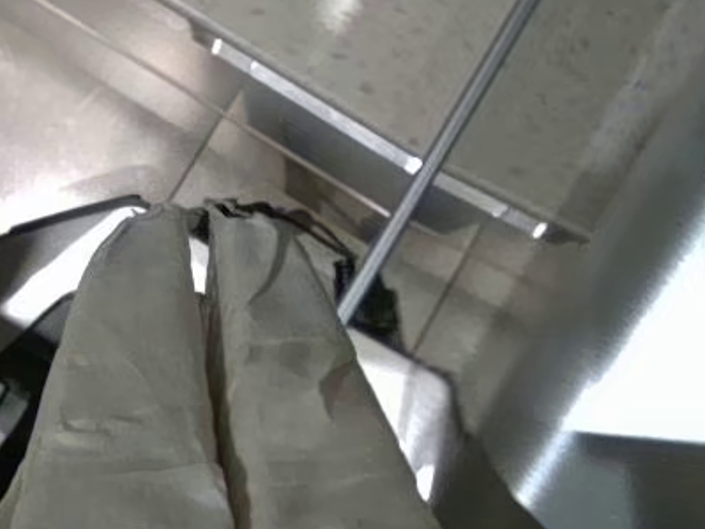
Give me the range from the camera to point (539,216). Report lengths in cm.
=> It's roughly 39.3 centimetres from the lens.
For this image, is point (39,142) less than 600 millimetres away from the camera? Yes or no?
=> no
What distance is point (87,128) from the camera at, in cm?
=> I'd estimate 114.9 centimetres.
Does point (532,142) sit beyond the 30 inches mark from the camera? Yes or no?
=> no
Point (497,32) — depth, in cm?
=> It's roughly 38.8 centimetres from the lens.
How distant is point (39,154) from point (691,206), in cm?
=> Approximately 87.8 centimetres.
